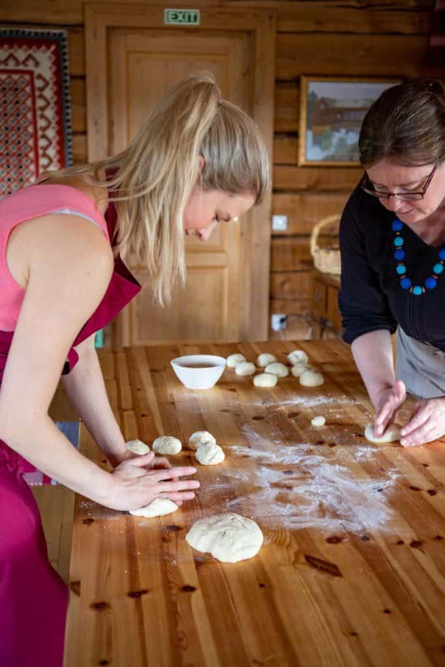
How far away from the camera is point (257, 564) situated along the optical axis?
3.34 feet

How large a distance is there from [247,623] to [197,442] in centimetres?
58

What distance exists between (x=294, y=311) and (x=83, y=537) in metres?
3.68

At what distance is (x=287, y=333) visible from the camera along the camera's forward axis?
185 inches

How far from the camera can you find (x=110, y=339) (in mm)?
4508

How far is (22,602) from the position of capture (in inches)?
45.6

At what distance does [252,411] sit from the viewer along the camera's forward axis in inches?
65.0

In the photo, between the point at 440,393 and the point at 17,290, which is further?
the point at 440,393

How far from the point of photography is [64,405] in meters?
3.89

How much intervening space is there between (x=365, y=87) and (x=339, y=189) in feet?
2.17

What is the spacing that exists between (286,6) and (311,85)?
0.50 m

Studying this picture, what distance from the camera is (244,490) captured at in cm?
125

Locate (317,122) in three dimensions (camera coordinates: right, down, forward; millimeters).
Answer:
(619, -1376, 4344)

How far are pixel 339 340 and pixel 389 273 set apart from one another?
0.66 meters

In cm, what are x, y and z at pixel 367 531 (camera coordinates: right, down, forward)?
(24, 33, 110)

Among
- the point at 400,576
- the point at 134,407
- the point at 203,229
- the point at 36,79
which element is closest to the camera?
the point at 400,576

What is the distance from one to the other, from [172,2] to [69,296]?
3686mm

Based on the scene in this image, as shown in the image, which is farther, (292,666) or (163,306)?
(163,306)

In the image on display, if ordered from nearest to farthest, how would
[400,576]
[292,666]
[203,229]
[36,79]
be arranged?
[292,666] < [400,576] < [203,229] < [36,79]

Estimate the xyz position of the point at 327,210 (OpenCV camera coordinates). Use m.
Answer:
(0.71, -0.84, 4.53)

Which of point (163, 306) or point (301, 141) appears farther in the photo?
point (301, 141)

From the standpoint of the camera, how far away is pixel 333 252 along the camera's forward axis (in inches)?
155

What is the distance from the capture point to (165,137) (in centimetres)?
107
